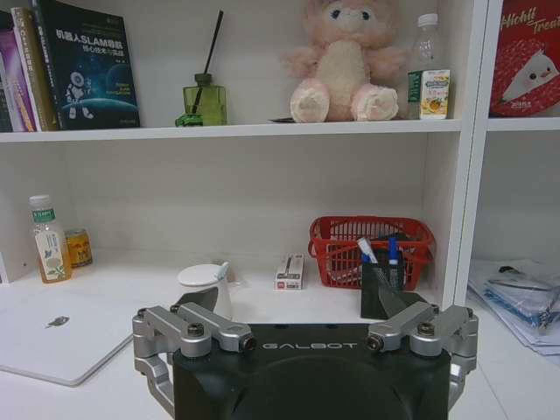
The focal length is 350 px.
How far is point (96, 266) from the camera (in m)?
0.89
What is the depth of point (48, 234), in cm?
77.1
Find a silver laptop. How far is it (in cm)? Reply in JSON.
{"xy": [61, 334], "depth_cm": 57.5}
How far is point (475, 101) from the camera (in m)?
0.53
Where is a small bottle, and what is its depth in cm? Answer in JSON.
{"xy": [55, 266], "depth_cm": 79.1}
